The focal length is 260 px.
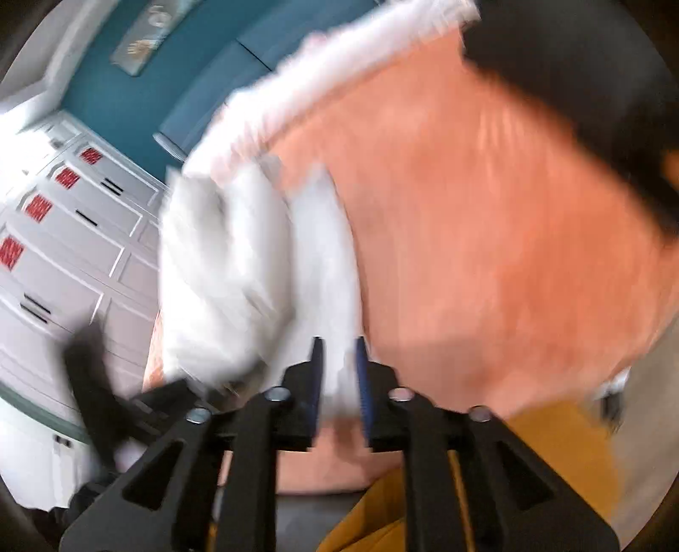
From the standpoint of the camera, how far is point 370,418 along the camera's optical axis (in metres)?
0.073

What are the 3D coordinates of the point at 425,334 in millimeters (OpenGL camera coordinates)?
(69, -49, -203)

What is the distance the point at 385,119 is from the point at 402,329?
0.415 meters

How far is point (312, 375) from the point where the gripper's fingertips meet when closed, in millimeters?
35

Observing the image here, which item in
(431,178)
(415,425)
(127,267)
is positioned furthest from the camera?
(127,267)

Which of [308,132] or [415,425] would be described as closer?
[415,425]

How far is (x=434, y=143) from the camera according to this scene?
1.031 feet

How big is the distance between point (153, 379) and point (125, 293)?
105.9 cm

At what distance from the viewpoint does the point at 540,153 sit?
0.193m

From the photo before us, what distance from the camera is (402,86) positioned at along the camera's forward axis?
481 mm

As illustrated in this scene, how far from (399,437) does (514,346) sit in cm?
13.5

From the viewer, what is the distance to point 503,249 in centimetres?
18.9

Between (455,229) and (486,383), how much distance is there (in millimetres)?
146

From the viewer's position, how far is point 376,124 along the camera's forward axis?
1.473 feet

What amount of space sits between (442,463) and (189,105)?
216.7 cm

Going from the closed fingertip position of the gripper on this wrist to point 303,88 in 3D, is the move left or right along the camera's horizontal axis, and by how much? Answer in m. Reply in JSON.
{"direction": "left", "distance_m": 0.135}

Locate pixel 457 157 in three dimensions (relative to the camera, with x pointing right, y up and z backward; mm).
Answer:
(142, 145, -272)

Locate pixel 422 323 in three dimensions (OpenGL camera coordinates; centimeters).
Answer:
(6.8, -4.0, -21.0)

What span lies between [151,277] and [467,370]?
1.957 metres

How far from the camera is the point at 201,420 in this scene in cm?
6.3

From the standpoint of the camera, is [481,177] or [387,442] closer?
[387,442]

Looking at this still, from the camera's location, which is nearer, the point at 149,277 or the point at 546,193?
the point at 546,193

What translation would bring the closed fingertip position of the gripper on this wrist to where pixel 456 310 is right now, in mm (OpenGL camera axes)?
(92, 9, -66)

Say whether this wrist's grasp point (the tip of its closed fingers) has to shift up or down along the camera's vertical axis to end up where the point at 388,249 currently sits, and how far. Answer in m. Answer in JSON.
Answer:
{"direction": "up", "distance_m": 0.065}

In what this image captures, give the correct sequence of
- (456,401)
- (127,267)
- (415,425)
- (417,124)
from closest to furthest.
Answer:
1. (415,425)
2. (456,401)
3. (417,124)
4. (127,267)

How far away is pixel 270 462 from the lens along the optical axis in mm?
52

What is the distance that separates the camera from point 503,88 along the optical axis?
272 mm
